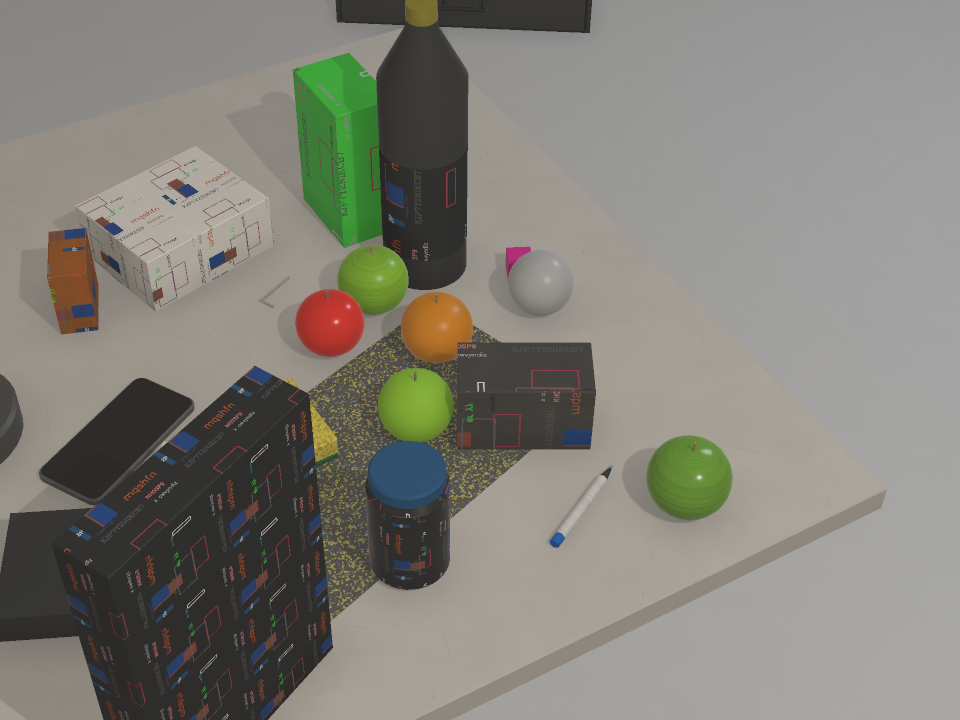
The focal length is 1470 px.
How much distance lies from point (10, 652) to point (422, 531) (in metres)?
0.351

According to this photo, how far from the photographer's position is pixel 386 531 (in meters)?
1.198

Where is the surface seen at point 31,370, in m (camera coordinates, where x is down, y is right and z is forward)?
(0.010, -0.438, 1.438)

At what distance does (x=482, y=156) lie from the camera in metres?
1.701

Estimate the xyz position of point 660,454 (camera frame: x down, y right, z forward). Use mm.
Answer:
(83, 158, 1289)

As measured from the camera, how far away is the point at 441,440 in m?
1.378

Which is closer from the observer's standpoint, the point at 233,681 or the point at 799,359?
the point at 233,681

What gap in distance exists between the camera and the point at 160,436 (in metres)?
1.366

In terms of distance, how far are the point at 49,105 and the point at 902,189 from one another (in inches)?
66.44

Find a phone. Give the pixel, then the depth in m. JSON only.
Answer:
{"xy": [116, 440], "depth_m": 1.361}

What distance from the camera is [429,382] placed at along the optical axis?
134.3 centimetres

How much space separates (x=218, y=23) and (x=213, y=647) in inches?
93.72

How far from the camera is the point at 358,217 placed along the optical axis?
156.1 cm

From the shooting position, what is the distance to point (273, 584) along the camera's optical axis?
1.072 metres

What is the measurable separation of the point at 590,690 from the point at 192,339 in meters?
0.820

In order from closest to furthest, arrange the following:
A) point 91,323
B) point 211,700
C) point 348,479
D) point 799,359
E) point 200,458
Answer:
1. point 200,458
2. point 211,700
3. point 348,479
4. point 91,323
5. point 799,359

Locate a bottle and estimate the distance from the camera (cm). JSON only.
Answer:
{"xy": [424, 150], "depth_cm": 140.8}

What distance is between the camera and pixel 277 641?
111.6 cm

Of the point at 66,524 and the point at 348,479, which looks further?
the point at 348,479
